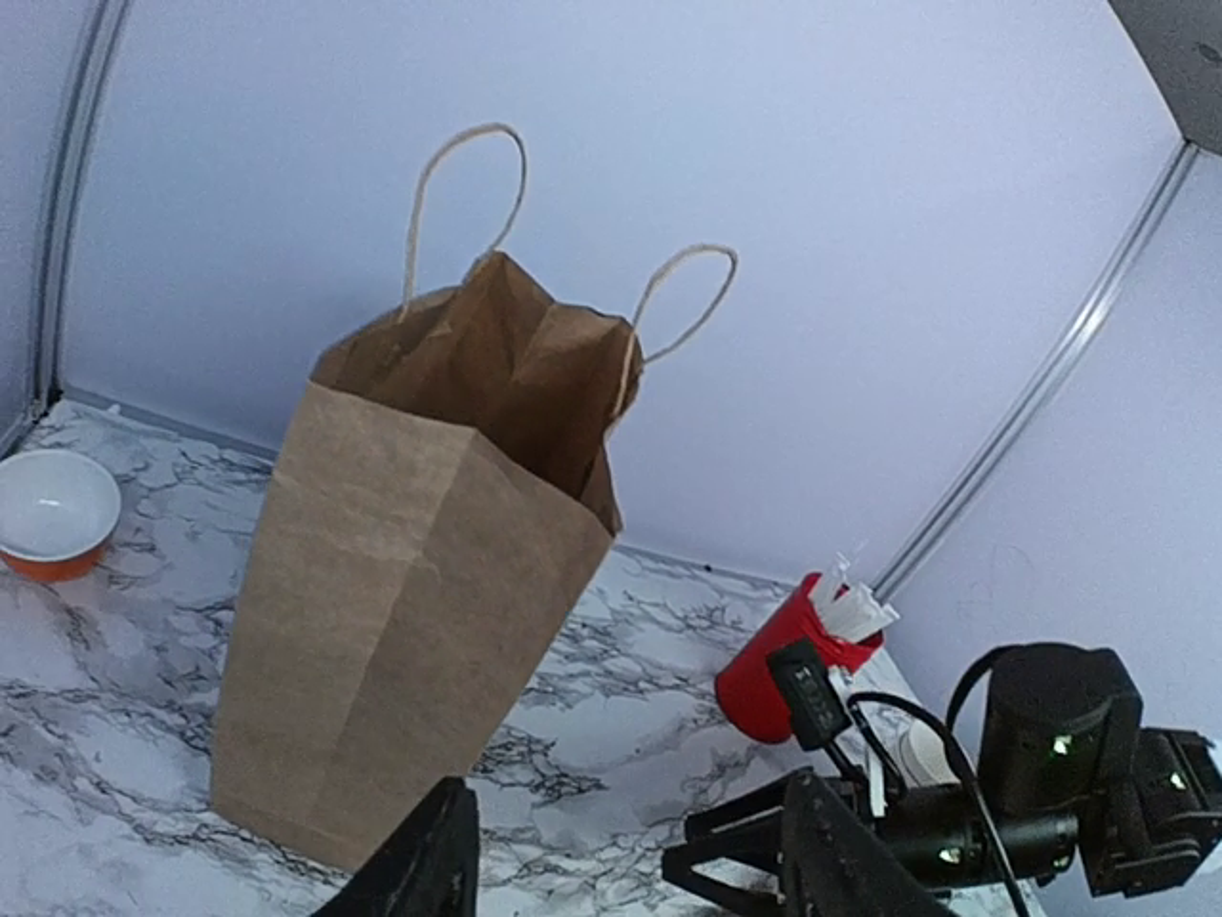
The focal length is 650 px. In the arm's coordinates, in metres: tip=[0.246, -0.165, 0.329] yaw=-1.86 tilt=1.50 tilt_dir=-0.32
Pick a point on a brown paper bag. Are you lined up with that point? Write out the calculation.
Brown paper bag: at (430, 574)
Going straight down, the gripper lands: below the picture
Error right in the picture ~ -0.038 m
Error up in the picture ~ 0.115 m
Picture right, in the arm's axes = (cos(yaw), sin(yaw)) = (cos(-1.86), sin(-1.86)) = (-0.285, -0.958)
Picture up, in the arm's axes = (-sin(yaw), cos(yaw)) = (0.958, -0.285)
Move = error right * picture right + error up * picture up = -0.038 * (-0.285, -0.958) + 0.115 * (0.958, -0.285) = (0.121, 0.004) m
New position = tip + move = (0.246, -0.165) + (0.121, 0.004) = (0.367, -0.161) m
Length of the move = sqrt(0.121**2 + 0.004**2) = 0.121 m
Lined up (within 0.02 m)? 0.121 >= 0.02, so no
